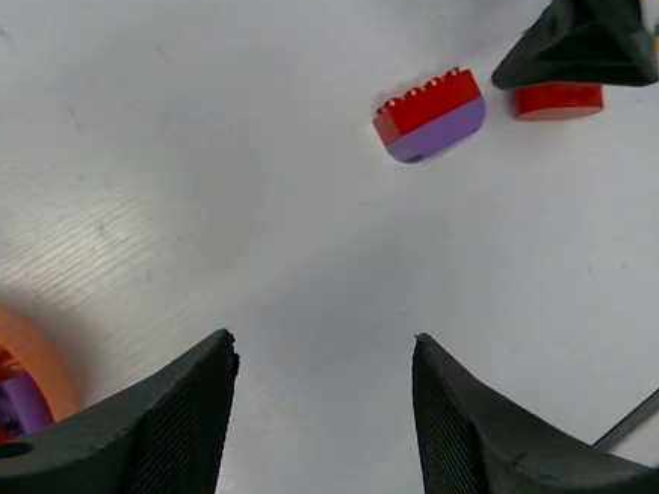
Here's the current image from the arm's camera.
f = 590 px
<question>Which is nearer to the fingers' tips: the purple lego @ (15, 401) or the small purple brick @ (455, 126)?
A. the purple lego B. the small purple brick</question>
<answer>A. the purple lego</answer>
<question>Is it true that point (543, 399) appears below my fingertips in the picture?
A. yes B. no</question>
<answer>A. yes</answer>
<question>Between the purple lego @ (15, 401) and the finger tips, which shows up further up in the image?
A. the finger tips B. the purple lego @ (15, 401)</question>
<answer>A. the finger tips</answer>
